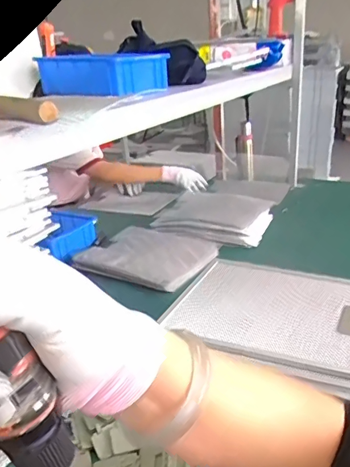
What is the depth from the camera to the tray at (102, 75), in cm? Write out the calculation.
Edges: (39, 76), (168, 75)
Physical size across the line of sight ≈ 27.4 cm
Size in pixels = √((168 - 39)² + (76 - 75)²) = 129 px
Focal length ≈ 440 px
Depth = focal length × physical size / size in pixels = 440 × 27.4 / 129 = 93.5 cm
